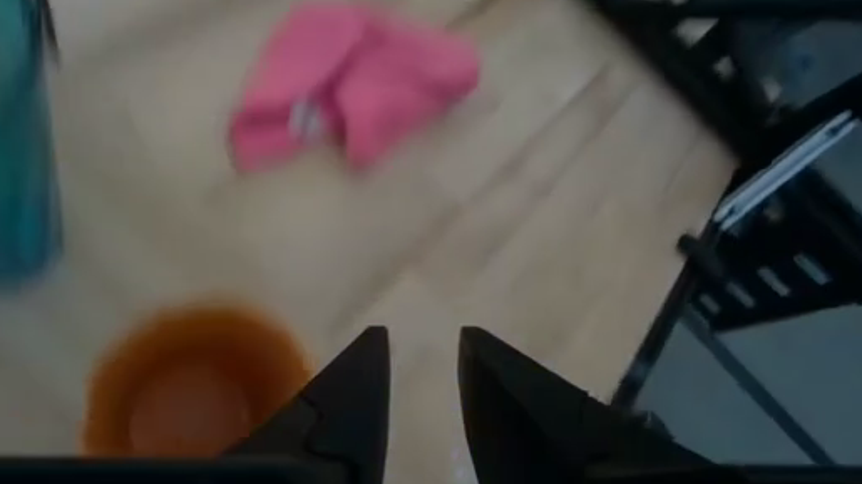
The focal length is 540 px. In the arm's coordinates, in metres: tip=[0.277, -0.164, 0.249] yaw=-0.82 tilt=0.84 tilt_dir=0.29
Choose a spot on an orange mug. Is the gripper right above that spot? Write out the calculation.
Orange mug: pixel (193, 381)
Spot straight below the gripper: (201, 437)
Error right in the picture ≈ -0.018 m
Error up in the picture ≈ 0.023 m
Picture right, in the arm's axes = (cos(yaw), sin(yaw)) = (cos(-0.82), sin(-0.82)) = (0.682, -0.731)
Picture up, in the arm's axes = (-sin(yaw), cos(yaw)) = (0.731, 0.682)
Move = error right × picture right + error up × picture up = -0.018 × (0.682, -0.731) + 0.023 × (0.731, 0.682) = (0.005, 0.029) m
New position = tip + move = (0.277, -0.164) + (0.005, 0.029) = (0.282, -0.135) m
Length of the move = √(0.005² + 0.029²) = 0.029 m
Lined up (within 0.02 m)? 0.029 ≥ 0.02, so no
